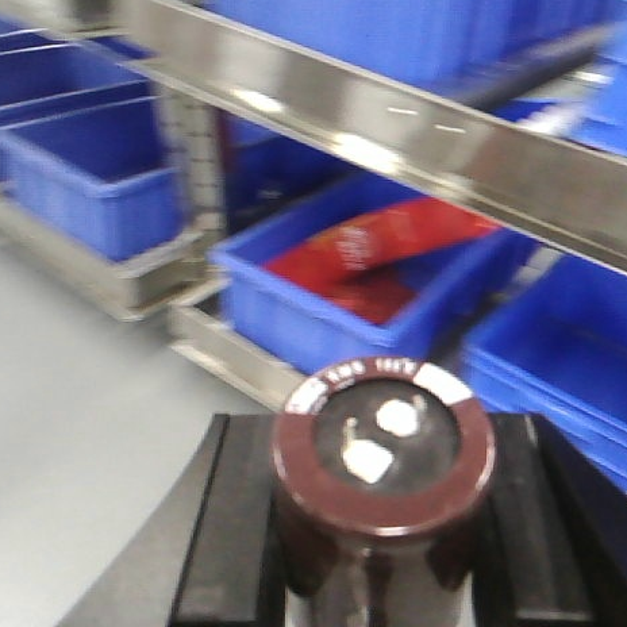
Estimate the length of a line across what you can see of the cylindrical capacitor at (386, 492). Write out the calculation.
Physical span: about 3.0 cm
Edge pixels: (277, 492), (485, 492)
Apparent span = 485 - 277 = 208 px
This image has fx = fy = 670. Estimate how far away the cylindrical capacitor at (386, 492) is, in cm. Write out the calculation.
Distance = focal length * physical span / apparent span = 670 * 3.0 / 208 = 9.7 cm
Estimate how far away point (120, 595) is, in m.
0.076
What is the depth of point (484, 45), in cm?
78.9
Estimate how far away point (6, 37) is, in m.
1.691
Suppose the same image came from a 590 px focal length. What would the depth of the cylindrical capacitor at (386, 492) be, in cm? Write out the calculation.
Distance = focal length * physical span / apparent span = 590 * 3.0 / 208 = 8.5 cm
